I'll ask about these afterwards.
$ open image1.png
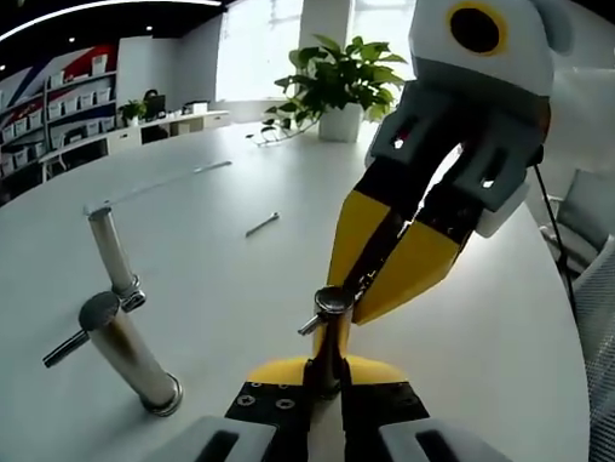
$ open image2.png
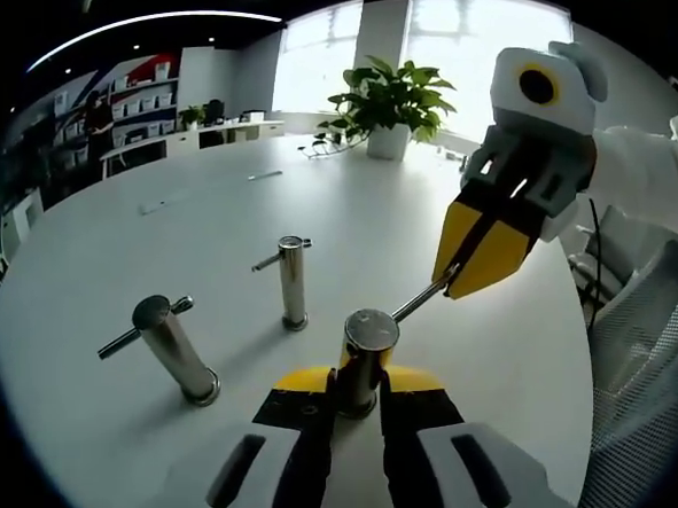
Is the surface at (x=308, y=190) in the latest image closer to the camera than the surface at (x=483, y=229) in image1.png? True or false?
false
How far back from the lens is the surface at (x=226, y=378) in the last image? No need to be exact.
12 centimeters
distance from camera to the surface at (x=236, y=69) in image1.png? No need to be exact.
332 centimeters
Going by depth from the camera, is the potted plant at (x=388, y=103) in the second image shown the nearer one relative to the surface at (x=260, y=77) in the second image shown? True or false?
true
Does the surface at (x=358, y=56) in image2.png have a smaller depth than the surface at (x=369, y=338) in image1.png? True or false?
false
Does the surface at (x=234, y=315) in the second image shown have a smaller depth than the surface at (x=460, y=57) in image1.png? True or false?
false
